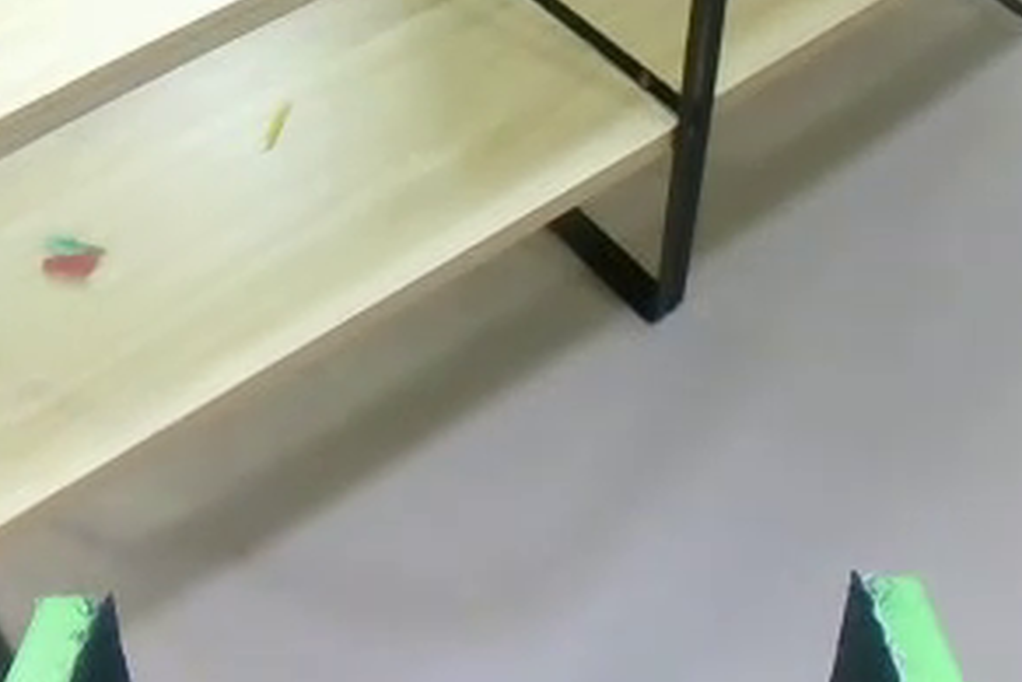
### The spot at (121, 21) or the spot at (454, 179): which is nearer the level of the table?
The spot at (454, 179)

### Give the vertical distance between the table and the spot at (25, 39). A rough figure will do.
34 cm

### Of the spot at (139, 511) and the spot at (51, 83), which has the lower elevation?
The spot at (139, 511)

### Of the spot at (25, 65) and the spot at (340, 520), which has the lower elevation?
The spot at (340, 520)

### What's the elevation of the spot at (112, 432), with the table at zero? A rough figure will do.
16 cm

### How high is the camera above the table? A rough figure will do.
59 cm

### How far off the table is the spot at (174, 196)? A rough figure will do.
16 cm

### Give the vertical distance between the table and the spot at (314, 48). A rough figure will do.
16 cm

